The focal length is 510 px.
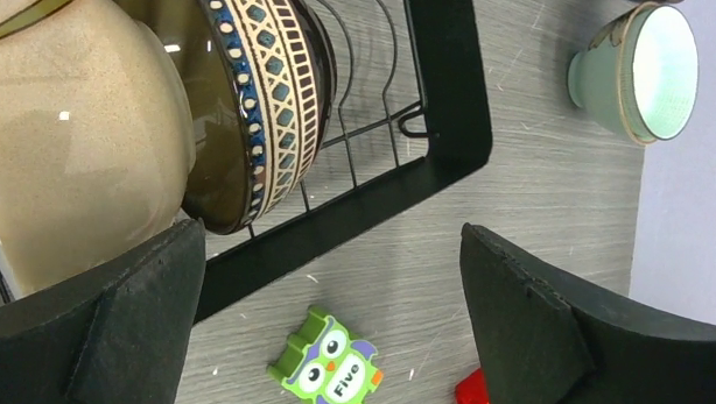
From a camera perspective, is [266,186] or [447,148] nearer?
[266,186]

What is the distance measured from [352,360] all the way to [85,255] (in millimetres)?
219

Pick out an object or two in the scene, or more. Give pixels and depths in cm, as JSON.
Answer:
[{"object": "dark brown patterned bowl", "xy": [247, 70], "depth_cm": 14.1}, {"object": "plain cream bowl", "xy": [44, 118], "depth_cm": 11.0}]

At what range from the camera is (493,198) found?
16.45 inches

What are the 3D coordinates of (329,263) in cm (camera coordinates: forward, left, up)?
(31.9, 1.8, -3.9)

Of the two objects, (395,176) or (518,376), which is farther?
(395,176)

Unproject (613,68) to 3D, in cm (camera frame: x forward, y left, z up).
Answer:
(40.4, -20.4, 10.7)

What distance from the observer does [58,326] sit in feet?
0.240

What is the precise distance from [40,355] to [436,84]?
276 millimetres

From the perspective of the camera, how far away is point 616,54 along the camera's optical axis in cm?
40.2

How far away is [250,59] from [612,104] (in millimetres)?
366

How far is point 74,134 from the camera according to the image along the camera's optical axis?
116mm

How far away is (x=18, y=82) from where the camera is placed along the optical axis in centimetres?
10.6

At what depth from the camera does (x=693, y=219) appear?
1.874 feet

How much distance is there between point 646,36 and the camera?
0.404m

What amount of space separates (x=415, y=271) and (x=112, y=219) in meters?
0.266

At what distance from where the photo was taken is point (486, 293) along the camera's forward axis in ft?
0.408

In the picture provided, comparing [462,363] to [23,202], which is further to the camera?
[462,363]
